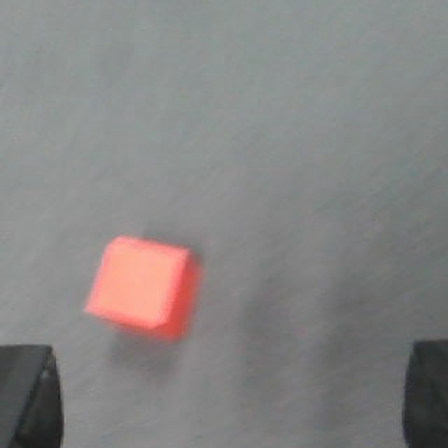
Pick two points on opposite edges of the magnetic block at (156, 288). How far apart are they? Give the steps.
Actual span ~ 4.9 cm
Edge pixels: (97, 273), (195, 299)
Span in the image = sqrt((195 - 97)**2 + (299 - 273)**2) = 101 px
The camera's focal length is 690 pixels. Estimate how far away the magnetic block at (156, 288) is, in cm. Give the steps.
Depth = focal length * actual span / span in the image = 690 * 4.9 / 101 = 33.5 cm
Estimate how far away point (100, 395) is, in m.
0.326
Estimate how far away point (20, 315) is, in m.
0.347
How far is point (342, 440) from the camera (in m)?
0.301
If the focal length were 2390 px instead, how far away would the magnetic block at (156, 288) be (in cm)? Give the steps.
Depth = focal length * actual span / span in the image = 2390 * 4.9 / 101 = 116.0 cm
